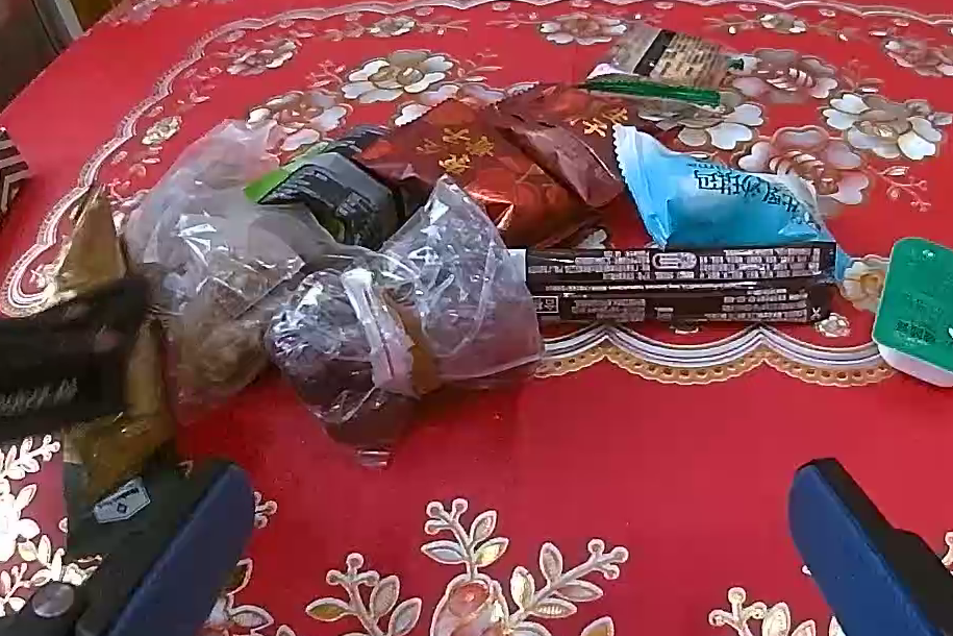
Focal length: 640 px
- Suppose the blue packet near (692, 202) and the green cracker packet near (941, 300) swapped spots. In the image, which side of the blue packet near (692, 202) would the green cracker packet near (941, 300) then be on: right or left?
- left
- If the green cracker packet near (941, 300) is dragged toward the blue packet near (692, 202), which side of the green cracker packet near (941, 300) trails, right or left?
- right
